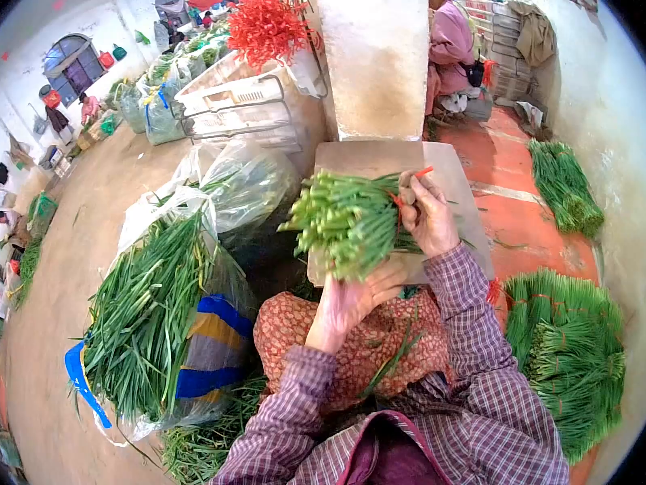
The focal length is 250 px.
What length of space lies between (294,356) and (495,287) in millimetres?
817

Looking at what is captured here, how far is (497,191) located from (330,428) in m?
1.262

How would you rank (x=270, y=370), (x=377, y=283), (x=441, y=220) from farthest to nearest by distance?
(x=270, y=370) > (x=377, y=283) > (x=441, y=220)

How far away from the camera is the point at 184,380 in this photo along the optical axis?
13.20 inches

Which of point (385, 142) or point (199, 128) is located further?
point (199, 128)

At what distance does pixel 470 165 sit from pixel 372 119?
2.564 ft

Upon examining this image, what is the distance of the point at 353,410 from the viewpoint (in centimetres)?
39.0

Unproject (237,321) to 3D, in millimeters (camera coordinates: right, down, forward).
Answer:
(-221, 207, 599)

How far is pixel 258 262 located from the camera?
838 mm

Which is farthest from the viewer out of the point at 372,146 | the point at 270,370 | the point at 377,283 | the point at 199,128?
the point at 199,128

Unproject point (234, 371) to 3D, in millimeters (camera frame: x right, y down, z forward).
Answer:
(-233, 343, 567)

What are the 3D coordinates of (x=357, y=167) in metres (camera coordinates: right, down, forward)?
(0.095, -0.205, 0.653)

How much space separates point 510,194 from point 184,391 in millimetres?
1515

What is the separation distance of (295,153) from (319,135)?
0.899ft

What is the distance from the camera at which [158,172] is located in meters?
1.503

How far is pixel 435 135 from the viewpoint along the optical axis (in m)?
1.231

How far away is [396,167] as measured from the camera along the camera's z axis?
63.9 cm

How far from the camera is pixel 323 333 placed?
36.4 cm

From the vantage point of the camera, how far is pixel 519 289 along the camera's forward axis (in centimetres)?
71.2

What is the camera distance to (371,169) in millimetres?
640

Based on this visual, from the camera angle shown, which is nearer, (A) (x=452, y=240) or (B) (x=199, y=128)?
(A) (x=452, y=240)

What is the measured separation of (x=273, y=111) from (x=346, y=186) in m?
0.617
